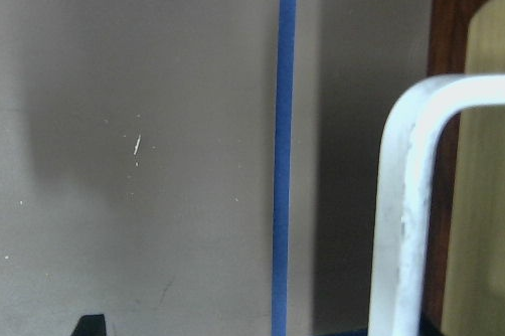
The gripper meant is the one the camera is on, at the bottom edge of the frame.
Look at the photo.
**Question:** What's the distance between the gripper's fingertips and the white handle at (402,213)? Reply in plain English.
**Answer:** The white handle at (402,213) sits 0.064 meters from the gripper's fingertips.

